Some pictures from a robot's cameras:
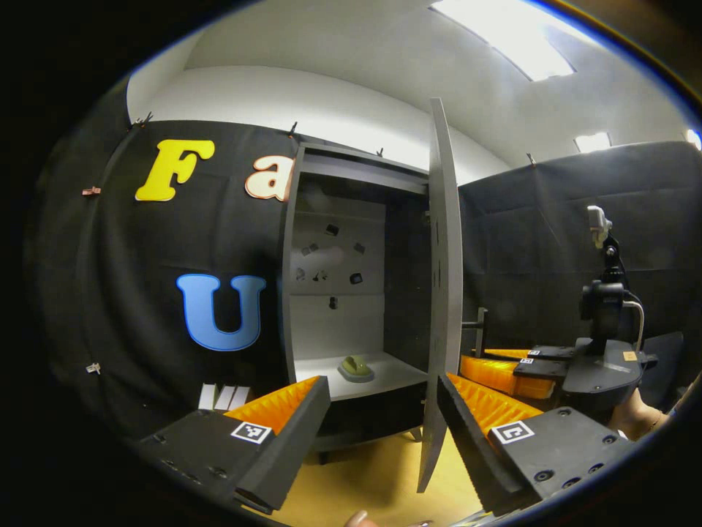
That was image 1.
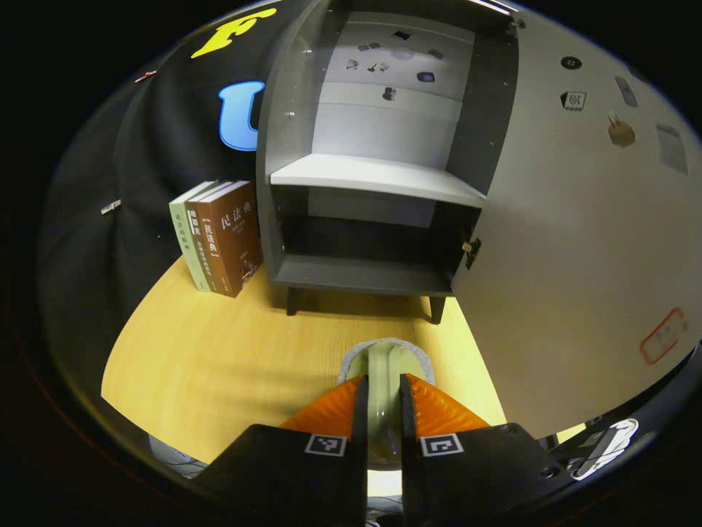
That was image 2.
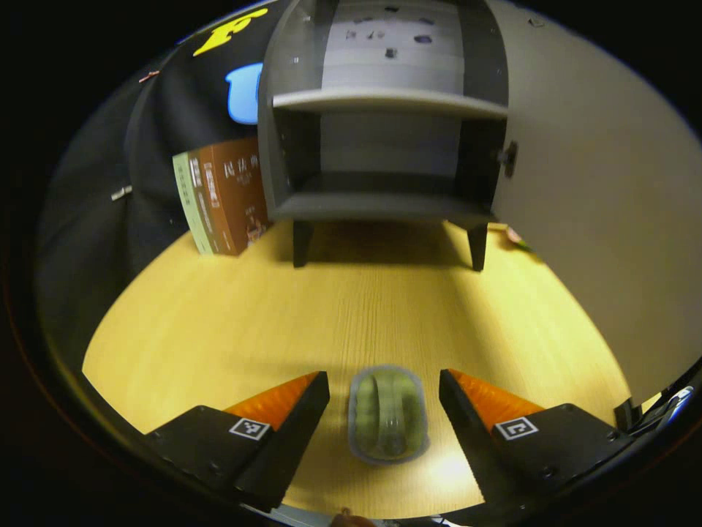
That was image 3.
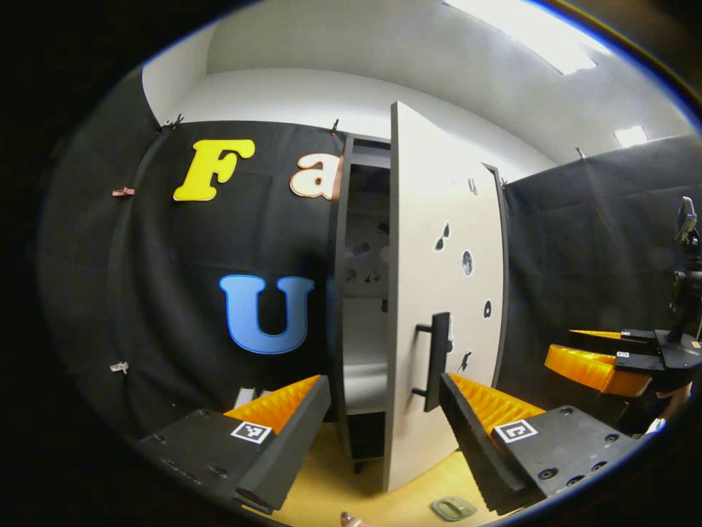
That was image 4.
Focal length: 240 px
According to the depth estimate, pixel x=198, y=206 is 687 millimeters from the camera.
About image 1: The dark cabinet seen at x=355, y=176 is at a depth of 548 millimeters.
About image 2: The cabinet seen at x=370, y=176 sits 344 millimeters from the camera.
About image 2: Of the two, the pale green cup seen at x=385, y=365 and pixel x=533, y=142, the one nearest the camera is the pale green cup seen at x=385, y=365.
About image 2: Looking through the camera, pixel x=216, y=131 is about 548 millimeters away.
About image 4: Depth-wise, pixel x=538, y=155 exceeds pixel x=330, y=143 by 870 millimeters.
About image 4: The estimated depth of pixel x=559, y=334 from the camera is 770 millimeters.
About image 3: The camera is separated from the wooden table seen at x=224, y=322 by 304 millimeters.
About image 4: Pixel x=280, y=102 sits 868 millimeters from the camera.
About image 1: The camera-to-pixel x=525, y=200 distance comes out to 976 millimeters.
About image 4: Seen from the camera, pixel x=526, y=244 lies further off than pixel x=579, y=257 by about 319 millimeters.
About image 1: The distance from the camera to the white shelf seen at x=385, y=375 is 582 millimeters.
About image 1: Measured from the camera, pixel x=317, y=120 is 1020 millimeters away.
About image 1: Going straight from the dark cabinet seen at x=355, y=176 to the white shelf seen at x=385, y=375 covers 608 millimeters.
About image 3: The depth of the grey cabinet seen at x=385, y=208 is 329 millimeters.
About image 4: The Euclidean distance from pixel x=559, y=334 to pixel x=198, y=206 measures 1708 millimeters.
